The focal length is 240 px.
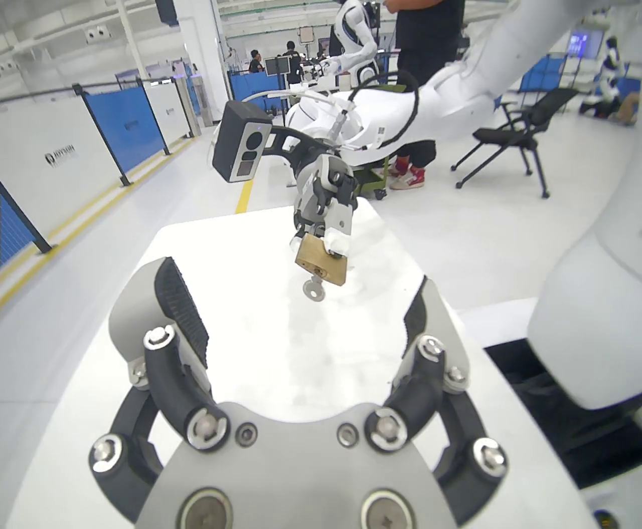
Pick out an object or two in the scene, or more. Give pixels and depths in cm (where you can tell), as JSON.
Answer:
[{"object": "padlock", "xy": [322, 260], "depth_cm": 19.5}, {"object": "silver key", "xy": [314, 289]}]

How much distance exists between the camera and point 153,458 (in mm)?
66

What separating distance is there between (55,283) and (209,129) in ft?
14.339

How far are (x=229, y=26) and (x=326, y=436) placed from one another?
20.482ft

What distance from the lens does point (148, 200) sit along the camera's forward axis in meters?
2.463

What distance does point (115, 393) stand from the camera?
312 mm

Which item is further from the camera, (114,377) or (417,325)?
(114,377)

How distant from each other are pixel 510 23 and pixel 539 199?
84.06 inches

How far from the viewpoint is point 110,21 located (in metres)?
3.385

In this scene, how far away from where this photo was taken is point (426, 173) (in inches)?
89.55

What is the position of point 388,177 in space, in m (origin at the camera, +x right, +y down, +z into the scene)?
(0.758, -0.797, 2.109)

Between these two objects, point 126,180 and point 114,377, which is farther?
point 126,180

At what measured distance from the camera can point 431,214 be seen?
67.86 inches

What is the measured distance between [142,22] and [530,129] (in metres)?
5.780

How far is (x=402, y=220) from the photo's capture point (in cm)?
169.8

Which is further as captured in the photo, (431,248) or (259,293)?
(431,248)

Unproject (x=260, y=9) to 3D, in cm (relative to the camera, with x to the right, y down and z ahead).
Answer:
(-77.0, -458.4, 394.8)

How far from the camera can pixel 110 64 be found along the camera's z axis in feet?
12.051
